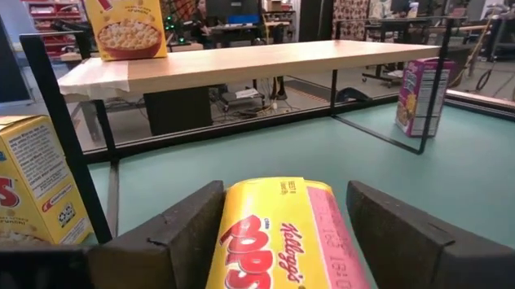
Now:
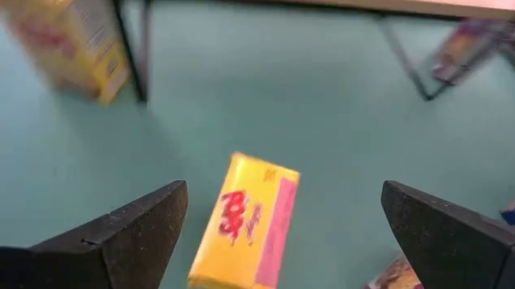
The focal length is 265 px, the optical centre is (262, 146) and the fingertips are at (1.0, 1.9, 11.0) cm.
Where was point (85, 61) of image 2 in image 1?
[30, 206]
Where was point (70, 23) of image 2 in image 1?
[7, 165]
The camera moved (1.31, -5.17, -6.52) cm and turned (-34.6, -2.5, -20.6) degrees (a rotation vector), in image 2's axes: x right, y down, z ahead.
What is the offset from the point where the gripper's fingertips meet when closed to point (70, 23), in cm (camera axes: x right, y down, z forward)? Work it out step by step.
Same point in image 1: (7, 165)
Lens distortion: small
With the camera's turn undone = (7, 165) rotated by (34.6, 2.5, 20.6) degrees = (4, -126)
Parallax in y = -126 - 23 = -149 px
Pixels from centre = -126 - 146 = -272 px
Depth = (focal length * move down - pixels from centre * move ahead) / parallax = (265 * (-5.17) - (-272) * (-6.52)) / (-149) = (-1370.05 - 1773.44) / (-149) = -3143.49 / (-149) = 21.1 cm
Right of the camera: about -15.5 cm
Down from the camera: about -9.9 cm
From the fingertips = (right, down, depth) - fingertips = (-15.5, -9.9, 21.1) - (1.0, 1.9, 11.0) = (-16.5, -11.8, 10.1) cm
Between the fingers? no
